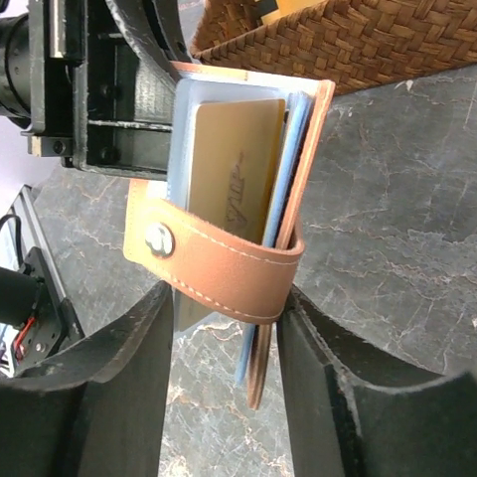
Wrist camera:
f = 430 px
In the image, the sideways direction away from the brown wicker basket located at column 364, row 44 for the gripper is left.
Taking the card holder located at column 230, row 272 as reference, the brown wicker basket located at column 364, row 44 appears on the right side in the photo.
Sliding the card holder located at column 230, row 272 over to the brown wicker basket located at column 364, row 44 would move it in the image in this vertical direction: up.
